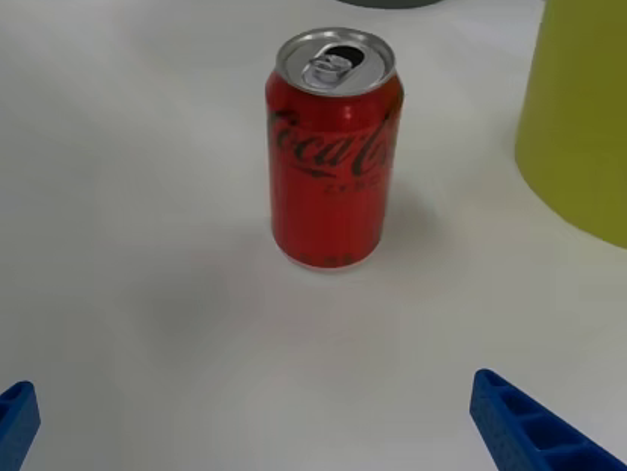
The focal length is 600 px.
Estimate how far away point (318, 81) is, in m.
0.266
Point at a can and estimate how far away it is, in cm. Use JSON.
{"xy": [333, 149], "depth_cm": 27.1}
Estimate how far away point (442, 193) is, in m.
0.387
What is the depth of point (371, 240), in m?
0.337
